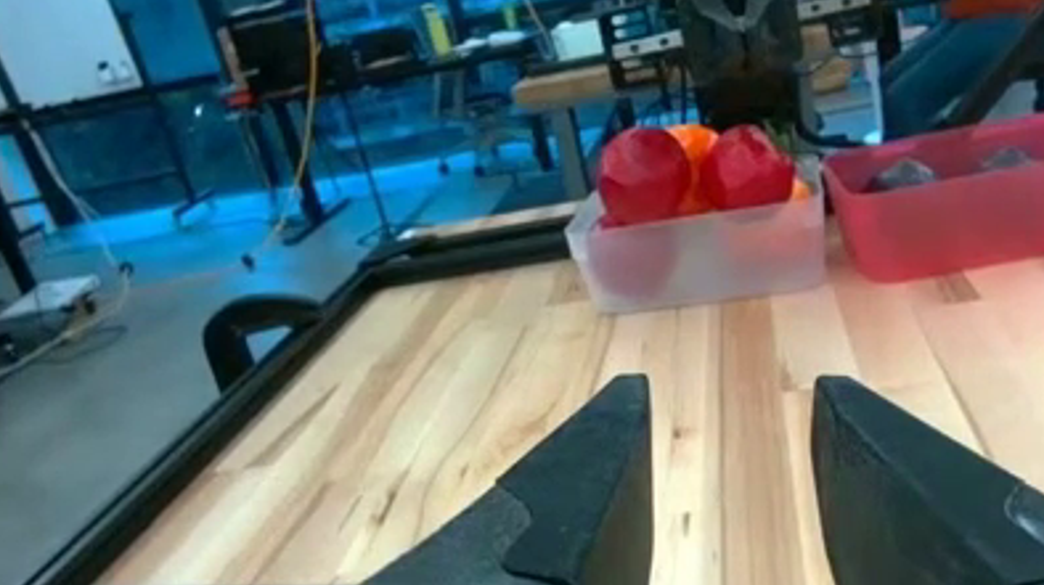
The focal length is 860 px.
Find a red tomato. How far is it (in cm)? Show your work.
Pixel: (647, 165)
Opposite edges: (645, 128), (645, 221)
Apparent span = 221 - 128 = 93 px
Actual span ≈ 6.3 cm
Distance = focal length · actual span / apparent span = 860 · 6.3 / 93 = 58.3 cm
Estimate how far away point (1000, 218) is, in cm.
56.4
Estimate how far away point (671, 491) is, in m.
0.411
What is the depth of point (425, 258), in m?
0.816
